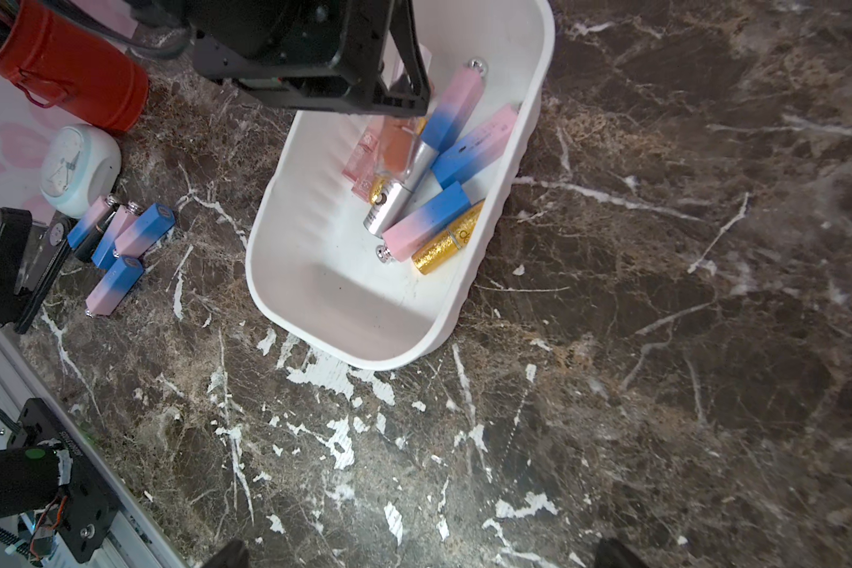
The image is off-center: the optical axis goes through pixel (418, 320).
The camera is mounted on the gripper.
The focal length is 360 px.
xyz of the small pale clock relative to the camera, in cm, axes x forward, y left, z up. -> (41.1, 38.8, 16.4)
Please provide the camera-relative position of the gold tube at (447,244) as an (x, y, z) triple in cm, using the convention x forward, y left, z up. -> (26.3, -2.0, 5.3)
